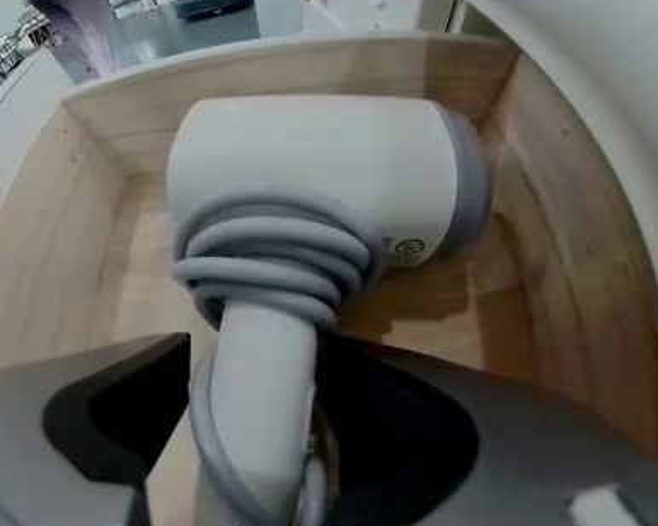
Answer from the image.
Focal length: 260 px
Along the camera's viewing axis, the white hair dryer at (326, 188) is 8.1 cm out.
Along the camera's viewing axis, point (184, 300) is 12.7 cm out.
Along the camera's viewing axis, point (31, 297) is 7.1 cm out.
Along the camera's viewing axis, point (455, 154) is 8.7 cm out.
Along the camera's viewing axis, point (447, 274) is 14.5 cm out.
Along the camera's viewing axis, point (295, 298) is 7.7 cm out.
